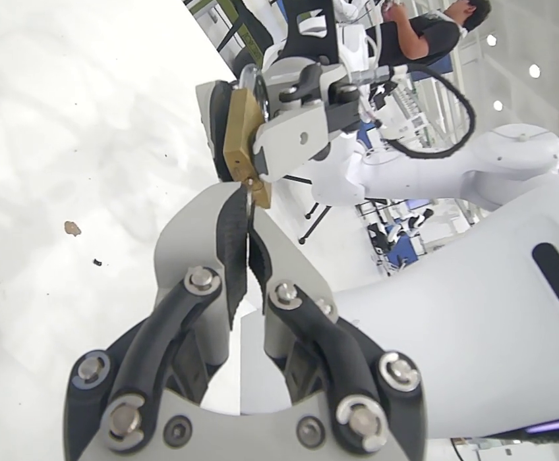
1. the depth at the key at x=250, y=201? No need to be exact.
approximately 13 centimetres
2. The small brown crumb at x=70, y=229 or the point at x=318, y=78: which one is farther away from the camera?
the small brown crumb at x=70, y=229
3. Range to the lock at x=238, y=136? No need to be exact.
approximately 11 centimetres
